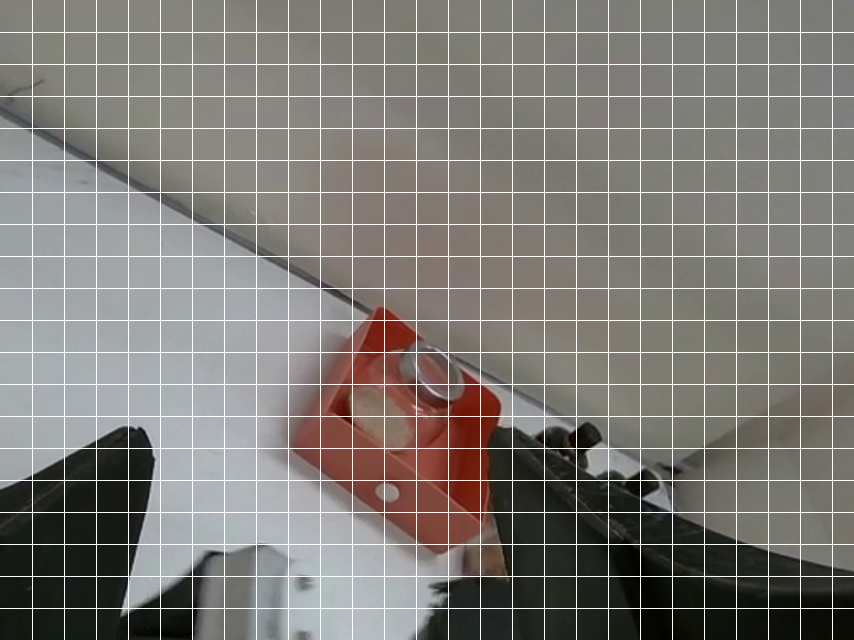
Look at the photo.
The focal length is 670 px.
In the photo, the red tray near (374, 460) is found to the right of the gripper.
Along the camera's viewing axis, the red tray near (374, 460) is 59.1 centimeters out.
